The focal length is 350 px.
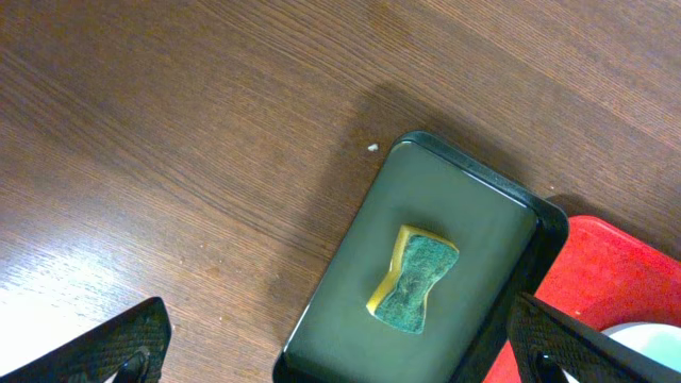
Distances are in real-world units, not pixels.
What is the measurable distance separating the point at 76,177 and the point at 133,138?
0.065 meters

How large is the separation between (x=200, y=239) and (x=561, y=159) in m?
0.373

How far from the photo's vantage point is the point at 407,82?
33.4 centimetres

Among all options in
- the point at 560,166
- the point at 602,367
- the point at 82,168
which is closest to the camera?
the point at 602,367

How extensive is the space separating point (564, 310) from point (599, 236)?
8.7cm

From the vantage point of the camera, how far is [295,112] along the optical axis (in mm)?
330

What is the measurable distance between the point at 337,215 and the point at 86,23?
28.8 centimetres

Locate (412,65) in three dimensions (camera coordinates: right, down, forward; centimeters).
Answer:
(6.8, -12.2, 33.3)

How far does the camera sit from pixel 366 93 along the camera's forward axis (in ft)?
1.091

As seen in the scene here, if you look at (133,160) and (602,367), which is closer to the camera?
(602,367)

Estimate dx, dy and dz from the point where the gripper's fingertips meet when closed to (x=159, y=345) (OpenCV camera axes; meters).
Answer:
(-0.047, 0.007, -0.005)

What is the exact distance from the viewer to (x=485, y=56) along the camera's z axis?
33.8 centimetres

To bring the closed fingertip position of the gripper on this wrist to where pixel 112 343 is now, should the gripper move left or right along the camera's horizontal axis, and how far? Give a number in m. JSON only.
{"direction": "left", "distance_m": 0.047}

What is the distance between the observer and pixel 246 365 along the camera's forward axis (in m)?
0.352

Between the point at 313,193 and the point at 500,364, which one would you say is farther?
the point at 500,364

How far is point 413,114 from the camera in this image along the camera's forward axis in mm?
338

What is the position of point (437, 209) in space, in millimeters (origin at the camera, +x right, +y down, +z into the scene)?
(96, 17, 347)

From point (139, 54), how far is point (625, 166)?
0.496 metres

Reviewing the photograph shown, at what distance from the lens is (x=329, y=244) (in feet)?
1.133

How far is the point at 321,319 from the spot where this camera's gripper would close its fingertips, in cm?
27.4

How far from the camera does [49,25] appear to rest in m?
0.306

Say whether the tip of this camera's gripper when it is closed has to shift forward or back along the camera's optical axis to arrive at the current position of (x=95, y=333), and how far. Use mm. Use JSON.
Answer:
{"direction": "back", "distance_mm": 24}

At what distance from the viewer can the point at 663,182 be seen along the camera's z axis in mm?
364

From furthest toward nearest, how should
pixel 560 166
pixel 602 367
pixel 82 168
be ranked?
pixel 560 166 > pixel 82 168 > pixel 602 367

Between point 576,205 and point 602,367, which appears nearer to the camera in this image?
point 602,367

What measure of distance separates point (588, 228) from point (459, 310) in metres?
0.160

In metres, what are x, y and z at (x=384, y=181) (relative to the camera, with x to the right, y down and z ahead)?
(0.042, -0.011, 0.341)
